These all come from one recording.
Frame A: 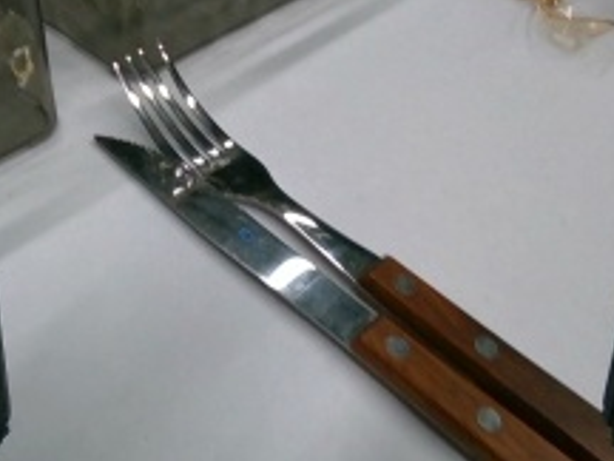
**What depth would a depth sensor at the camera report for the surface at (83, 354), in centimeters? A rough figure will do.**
From the viewpoint of this photo, the surface at (83, 354) is 15cm away.

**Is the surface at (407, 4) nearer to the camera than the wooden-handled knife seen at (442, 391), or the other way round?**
From the camera's viewpoint, the closer of the wooden-handled knife seen at (442, 391) and the surface at (407, 4) is the wooden-handled knife seen at (442, 391).

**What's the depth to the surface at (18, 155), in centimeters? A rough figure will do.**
From the lens, the surface at (18, 155) is about 19cm away.

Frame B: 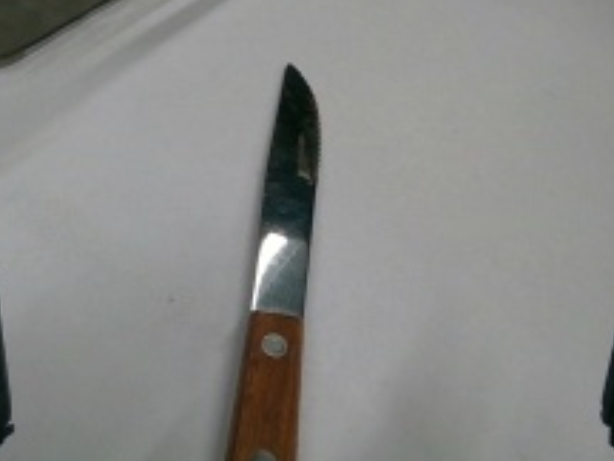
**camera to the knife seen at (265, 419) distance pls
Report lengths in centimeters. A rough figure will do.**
From the viewpoint of this photo, the knife seen at (265, 419) is 12cm away.

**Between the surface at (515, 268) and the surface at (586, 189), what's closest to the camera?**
The surface at (515, 268) and the surface at (586, 189) differ in depth, and the closer of them is the surface at (515, 268).

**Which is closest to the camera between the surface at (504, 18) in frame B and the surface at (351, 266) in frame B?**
Depth-wise, of the surface at (504, 18) in frame B and the surface at (351, 266) in frame B, the nearer is the surface at (351, 266) in frame B.

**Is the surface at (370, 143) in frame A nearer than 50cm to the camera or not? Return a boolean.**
true

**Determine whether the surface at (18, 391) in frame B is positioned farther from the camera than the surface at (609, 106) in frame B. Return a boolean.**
false

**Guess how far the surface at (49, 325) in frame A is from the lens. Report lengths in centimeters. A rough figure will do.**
The camera is separated from the surface at (49, 325) in frame A by 15cm.

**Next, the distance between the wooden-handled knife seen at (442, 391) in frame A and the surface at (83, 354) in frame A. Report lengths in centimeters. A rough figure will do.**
The distance of the wooden-handled knife seen at (442, 391) in frame A from the surface at (83, 354) in frame A is about 9cm.

